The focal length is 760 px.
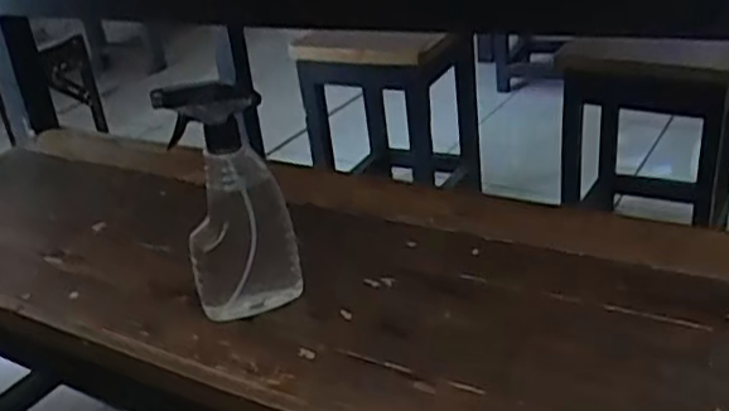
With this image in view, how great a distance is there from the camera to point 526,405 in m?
0.56

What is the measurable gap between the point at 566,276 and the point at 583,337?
0.09 m

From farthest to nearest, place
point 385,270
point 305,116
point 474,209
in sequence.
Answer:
point 305,116 → point 474,209 → point 385,270

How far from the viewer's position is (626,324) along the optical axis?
62.4cm

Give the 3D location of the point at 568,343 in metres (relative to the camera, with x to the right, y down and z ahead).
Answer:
(0.164, 0.111, 0.611)

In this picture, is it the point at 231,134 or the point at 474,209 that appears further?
the point at 474,209

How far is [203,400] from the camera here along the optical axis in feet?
2.12

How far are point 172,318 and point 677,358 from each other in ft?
1.48

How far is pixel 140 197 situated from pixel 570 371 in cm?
63.7

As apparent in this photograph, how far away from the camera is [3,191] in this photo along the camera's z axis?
1066mm

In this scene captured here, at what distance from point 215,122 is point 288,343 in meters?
0.20

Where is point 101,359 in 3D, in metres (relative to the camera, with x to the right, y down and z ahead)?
(-0.247, 0.145, 0.710)

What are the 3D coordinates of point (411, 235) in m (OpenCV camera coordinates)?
(0.051, 0.032, 0.813)

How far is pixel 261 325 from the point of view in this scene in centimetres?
69.8

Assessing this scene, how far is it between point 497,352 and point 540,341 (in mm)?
37

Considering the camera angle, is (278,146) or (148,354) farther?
(278,146)

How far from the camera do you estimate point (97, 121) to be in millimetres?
2032

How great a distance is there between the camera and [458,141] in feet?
6.05

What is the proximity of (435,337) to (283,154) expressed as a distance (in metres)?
1.41

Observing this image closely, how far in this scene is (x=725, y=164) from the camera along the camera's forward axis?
137.1 centimetres

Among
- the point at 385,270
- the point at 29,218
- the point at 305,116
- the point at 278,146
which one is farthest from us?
the point at 278,146

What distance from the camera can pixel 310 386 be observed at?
2.012ft

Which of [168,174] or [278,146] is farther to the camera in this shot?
[278,146]
